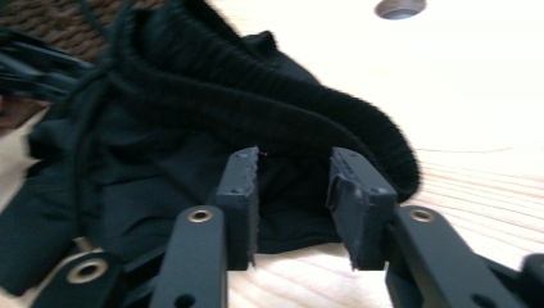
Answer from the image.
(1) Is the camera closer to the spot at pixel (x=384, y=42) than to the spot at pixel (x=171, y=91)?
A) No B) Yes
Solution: A
